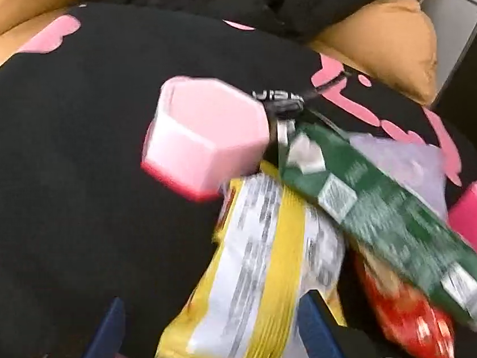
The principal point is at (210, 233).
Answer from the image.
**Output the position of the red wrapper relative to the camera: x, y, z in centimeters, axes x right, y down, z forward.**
(9.1, 4.8, 13.5)

